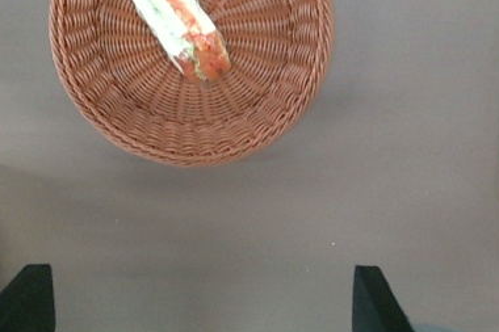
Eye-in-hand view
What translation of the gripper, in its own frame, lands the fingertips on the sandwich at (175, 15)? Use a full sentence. The fingertips will meet the sandwich at (175, 15) after a gripper-frame move of 0.051 m left, 0.088 m up and 0.327 m forward.
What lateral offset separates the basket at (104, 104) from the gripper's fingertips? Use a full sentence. The side-to-side move that centers the gripper on the basket at (104, 104) is 0.140 m left.
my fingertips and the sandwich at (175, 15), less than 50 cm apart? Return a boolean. true
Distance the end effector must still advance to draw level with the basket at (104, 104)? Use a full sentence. For the fingertips to be even with the basket at (104, 104), the arm must advance 0.399 m.
